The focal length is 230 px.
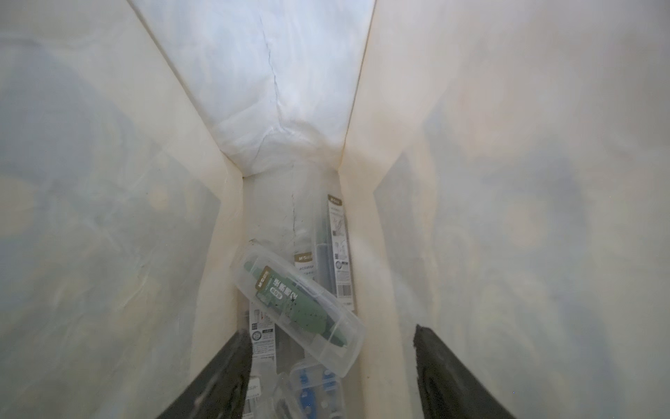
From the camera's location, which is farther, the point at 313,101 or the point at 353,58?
the point at 313,101

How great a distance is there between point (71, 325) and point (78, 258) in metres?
0.03

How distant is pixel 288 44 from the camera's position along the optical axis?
0.494 feet

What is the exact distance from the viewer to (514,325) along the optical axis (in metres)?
0.09

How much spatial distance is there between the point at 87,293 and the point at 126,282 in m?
0.02

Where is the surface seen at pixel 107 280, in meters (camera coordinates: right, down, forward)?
(-0.102, 0.030, 0.106)

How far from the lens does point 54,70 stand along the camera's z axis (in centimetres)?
8.1

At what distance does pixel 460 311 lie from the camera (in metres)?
0.12

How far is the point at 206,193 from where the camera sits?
185 mm

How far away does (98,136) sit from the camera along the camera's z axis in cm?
9.7

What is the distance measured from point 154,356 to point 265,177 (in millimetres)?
185

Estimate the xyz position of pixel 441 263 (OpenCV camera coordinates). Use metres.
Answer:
(0.064, 0.030, 0.138)

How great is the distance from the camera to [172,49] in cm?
13.5

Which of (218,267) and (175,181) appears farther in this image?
(218,267)

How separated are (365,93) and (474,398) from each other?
160mm

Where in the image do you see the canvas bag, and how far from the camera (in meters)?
[108,218], 0.104 meters

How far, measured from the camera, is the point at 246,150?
0.797 ft

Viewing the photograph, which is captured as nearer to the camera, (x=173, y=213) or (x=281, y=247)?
(x=173, y=213)
